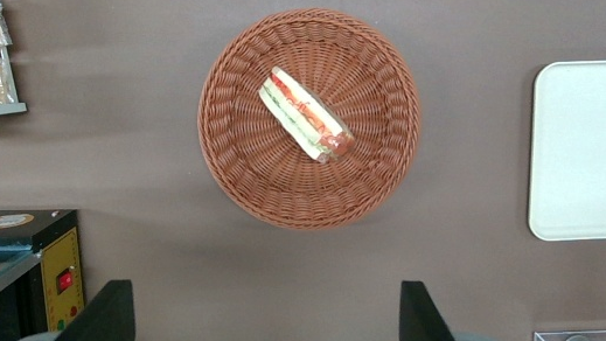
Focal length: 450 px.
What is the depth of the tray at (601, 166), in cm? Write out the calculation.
Actual size: about 25.2 cm
Opposite edges: (601, 61), (601, 237)
Size in the image = 237 - 61 = 176 px
Depth = focal length * actual size / size in the image = 450 * 25.2 / 176 = 64.4 cm
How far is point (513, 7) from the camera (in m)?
0.603
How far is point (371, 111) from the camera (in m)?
0.606
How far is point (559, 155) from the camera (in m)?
0.632
